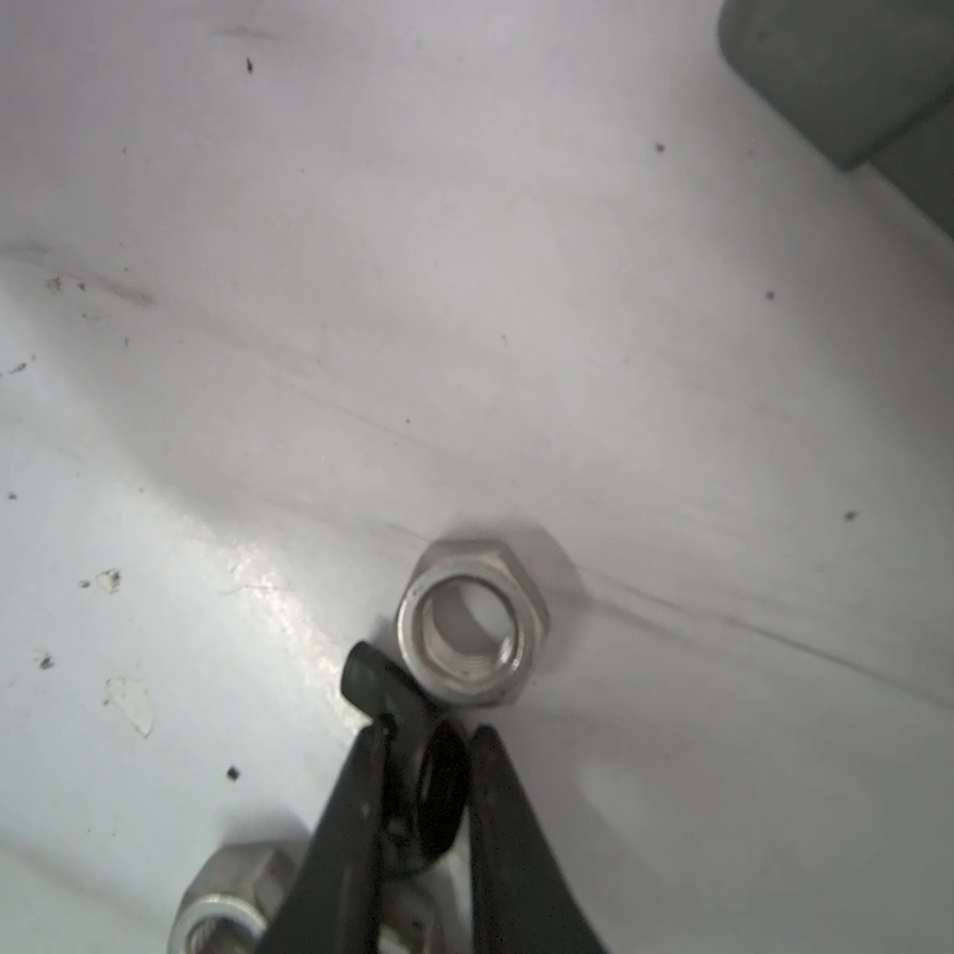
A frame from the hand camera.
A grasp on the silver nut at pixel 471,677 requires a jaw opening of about two centimetres.
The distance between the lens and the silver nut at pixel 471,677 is nine centimetres.
